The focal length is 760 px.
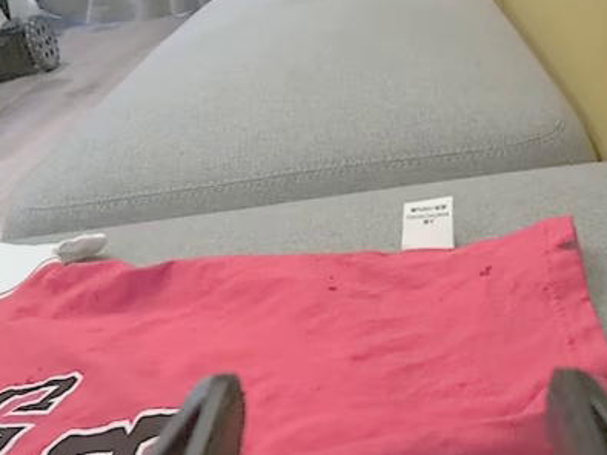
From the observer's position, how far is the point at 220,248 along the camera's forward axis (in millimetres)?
431

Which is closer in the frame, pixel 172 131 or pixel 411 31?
pixel 172 131

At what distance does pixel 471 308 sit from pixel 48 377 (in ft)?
0.587

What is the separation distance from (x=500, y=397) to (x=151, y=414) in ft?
0.420

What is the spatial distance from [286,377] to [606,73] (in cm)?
44.9

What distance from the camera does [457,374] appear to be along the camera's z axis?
27.0 centimetres

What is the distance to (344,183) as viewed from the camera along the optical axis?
64.2cm

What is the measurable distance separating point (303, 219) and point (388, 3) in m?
0.645

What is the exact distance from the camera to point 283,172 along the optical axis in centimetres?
65.0

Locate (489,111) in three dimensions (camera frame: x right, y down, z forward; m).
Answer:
(0.163, -0.101, 0.662)

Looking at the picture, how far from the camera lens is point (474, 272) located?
32.6 centimetres

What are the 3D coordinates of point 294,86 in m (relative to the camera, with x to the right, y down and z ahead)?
(-0.007, -0.136, 0.756)

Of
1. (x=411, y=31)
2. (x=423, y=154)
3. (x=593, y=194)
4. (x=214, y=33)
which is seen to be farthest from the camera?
(x=214, y=33)

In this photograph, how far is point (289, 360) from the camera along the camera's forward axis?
29.9cm

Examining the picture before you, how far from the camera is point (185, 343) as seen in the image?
32.7cm

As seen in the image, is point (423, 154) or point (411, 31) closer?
point (423, 154)

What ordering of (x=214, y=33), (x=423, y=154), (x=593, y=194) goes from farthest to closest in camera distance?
(x=214, y=33), (x=423, y=154), (x=593, y=194)

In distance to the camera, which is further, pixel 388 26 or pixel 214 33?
pixel 214 33

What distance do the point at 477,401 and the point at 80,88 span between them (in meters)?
2.453

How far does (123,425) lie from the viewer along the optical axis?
11.31 inches

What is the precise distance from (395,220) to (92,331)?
16.4 cm

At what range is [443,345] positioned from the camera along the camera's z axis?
0.286 meters

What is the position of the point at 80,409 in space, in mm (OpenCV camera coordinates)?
(-85, 71, 301)
